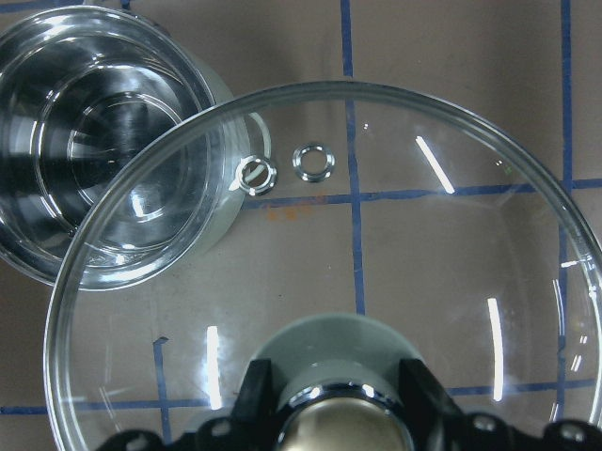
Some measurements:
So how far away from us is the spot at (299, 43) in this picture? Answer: 47.6cm.
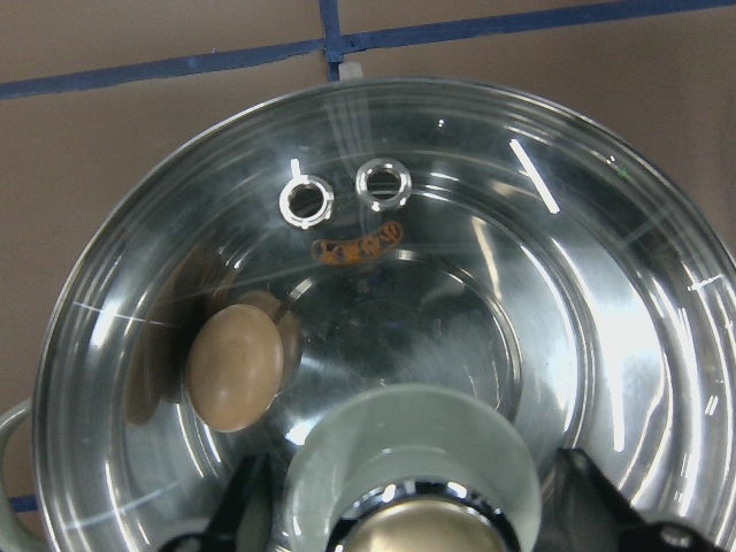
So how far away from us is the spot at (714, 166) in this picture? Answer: 30.3cm.
